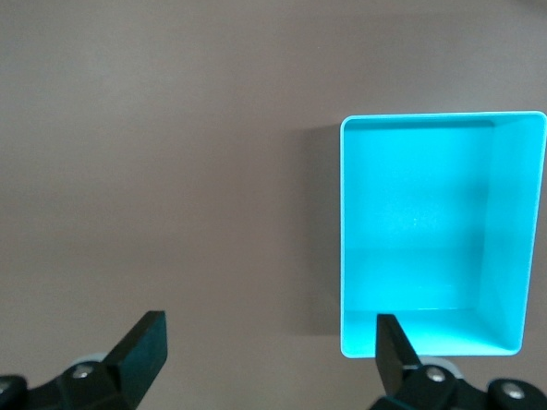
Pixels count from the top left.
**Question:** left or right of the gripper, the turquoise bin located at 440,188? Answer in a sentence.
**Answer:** In the photo, the turquoise bin located at 440,188 is found to the right of the gripper.

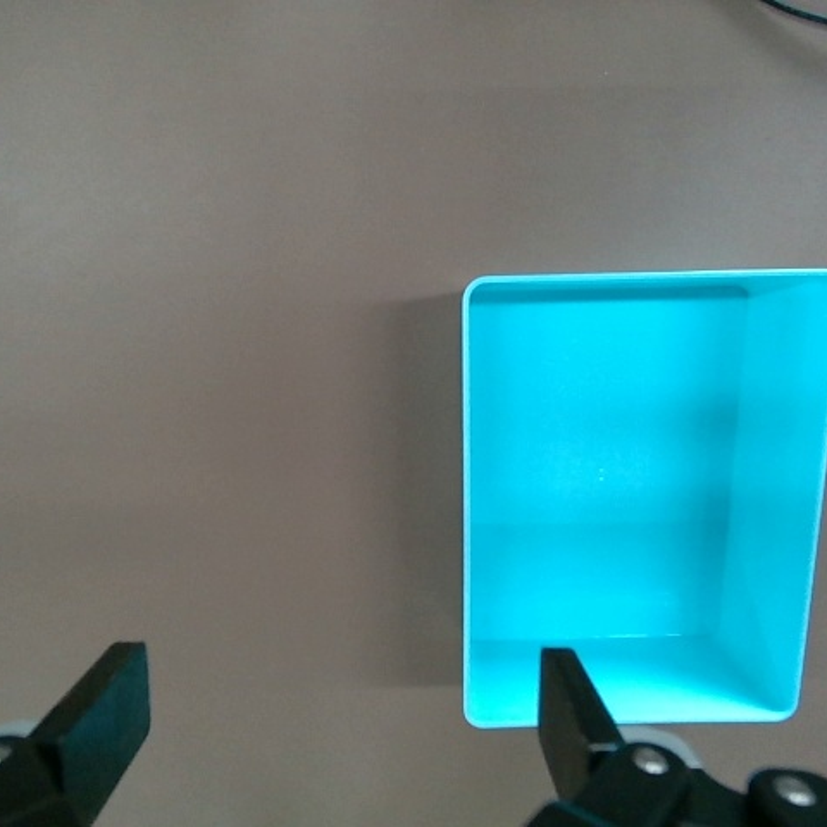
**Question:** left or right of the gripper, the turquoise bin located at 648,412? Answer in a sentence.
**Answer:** In the photo, the turquoise bin located at 648,412 is found to the right of the gripper.

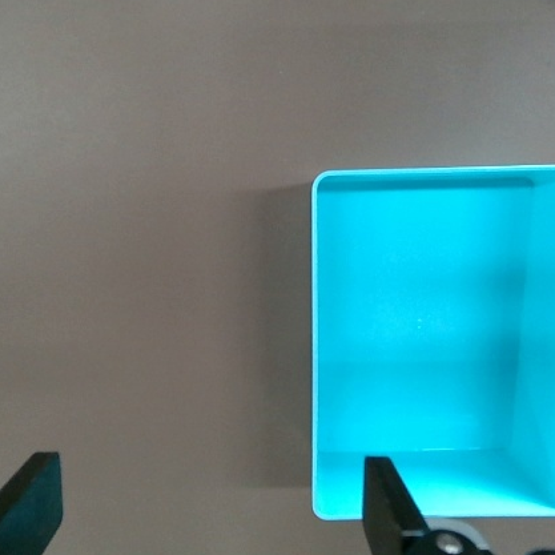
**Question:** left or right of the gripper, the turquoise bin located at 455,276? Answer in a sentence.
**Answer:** In the photo, the turquoise bin located at 455,276 is found to the right of the gripper.

